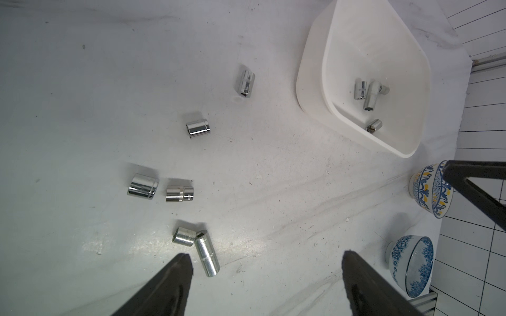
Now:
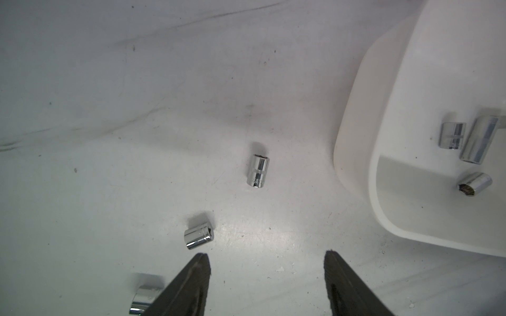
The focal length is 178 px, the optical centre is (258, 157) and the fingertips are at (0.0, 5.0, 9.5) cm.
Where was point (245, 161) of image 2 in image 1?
[235, 78]
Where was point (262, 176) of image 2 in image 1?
[250, 86]
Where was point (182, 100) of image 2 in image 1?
[190, 16]
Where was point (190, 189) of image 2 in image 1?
[192, 90]
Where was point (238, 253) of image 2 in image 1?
[227, 157]
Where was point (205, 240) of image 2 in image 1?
[205, 131]
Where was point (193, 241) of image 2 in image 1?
[195, 130]
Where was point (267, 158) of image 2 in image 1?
[254, 74]
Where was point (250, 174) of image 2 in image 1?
[240, 86]
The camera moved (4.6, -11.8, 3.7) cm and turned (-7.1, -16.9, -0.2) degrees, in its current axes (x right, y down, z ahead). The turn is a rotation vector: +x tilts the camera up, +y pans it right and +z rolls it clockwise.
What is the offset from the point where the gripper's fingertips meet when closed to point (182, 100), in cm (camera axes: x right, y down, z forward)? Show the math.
In image 1: (190, 16)
Lens distortion: small, but non-square pixels can throw off triangulation
Estimated depth ≈ 14.3 cm
Right of the camera ≈ -6.2 cm
Down from the camera ≈ -4.3 cm
From the fingertips = (right, down, depth) − fingertips = (-6.2, -4.3, 14.3) − (0.0, 5.0, 9.5) = (-6.2, -9.3, 4.8) cm
Between the fingers? no
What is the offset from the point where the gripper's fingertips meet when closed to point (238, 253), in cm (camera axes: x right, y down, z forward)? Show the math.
In image 1: (227, 157)
Lens distortion: small
Corrected for the turn = (227, 157) rotated by (7.1, 16.9, 0.2) degrees = (280, 135)
Parallax in y = 135 − 253 = -118 px
Pixels from centre = 135 − 157 = -22 px
Depth = (focal length × move down − pixels from centre × move ahead) ÷ parallax = (178 × (-11.8) − (-22) × 3.7) ÷ (-118) = (-2100.4 − (-81.4)) ÷ (-118) = -2019 ÷ (-118) = 17.1 cm
Right of the camera ≈ -1.9 cm
Down from the camera ≈ 8.7 cm
From the fingertips = (right, down, depth) − fingertips = (-1.9, 8.7, 17.1) − (0.0, 5.0, 9.5) = (-1.9, 3.7, 7.6) cm
Between the fingers? no
